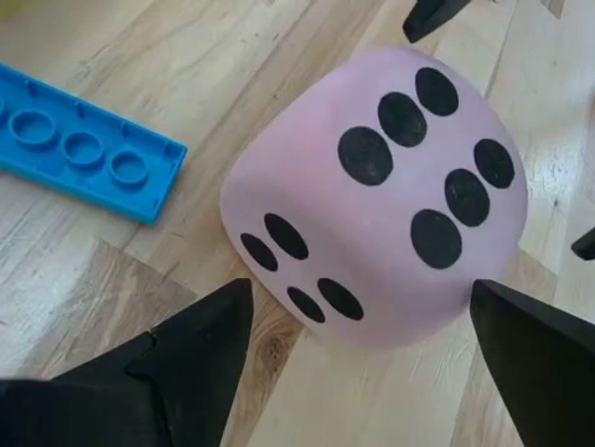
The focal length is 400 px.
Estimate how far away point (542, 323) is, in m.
0.08
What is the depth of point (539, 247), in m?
0.24
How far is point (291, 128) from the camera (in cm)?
10.5
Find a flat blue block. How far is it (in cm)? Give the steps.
Position in the image: (51, 130)
Edge pixels: (25, 176), (61, 92)
Size in pixels = √((61 − 25)² + (176 − 92)²) = 91 px
Actual size ≈ 3.3 cm
Depth = focal length × actual size ÷ size in pixels = 400 × 3.3 ÷ 91 = 14.5 cm
